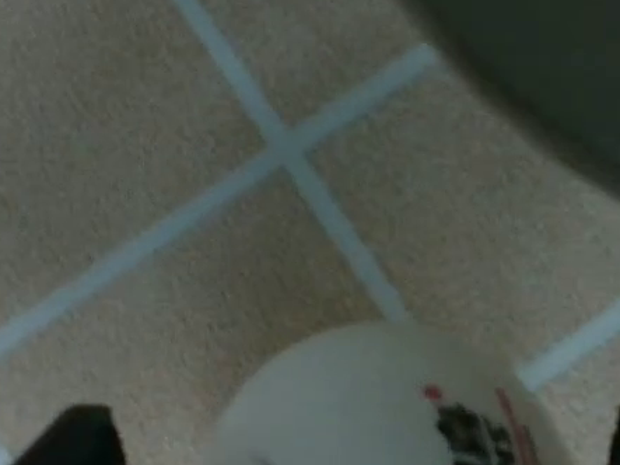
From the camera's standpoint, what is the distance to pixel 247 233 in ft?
0.499

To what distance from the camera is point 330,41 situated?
153 millimetres

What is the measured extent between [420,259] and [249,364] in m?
0.024

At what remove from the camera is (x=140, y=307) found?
0.151m

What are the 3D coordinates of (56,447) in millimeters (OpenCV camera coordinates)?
(-21, 18, 105)

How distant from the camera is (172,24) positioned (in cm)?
15.1

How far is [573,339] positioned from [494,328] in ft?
0.033

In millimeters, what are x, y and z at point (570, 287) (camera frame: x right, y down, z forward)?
(32, 7, 156)

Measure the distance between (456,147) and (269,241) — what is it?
0.026m

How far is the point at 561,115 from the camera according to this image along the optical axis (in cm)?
7.0

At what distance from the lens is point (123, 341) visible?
151 millimetres

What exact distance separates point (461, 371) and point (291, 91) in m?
0.046

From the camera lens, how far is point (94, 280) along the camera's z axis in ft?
0.494

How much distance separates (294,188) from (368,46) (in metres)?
0.020

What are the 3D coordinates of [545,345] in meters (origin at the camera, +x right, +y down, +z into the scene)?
(0.029, 0.014, 0.156)

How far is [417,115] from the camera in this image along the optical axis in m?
0.154

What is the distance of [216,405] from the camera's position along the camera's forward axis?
0.500 ft

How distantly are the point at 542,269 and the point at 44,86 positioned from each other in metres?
0.064
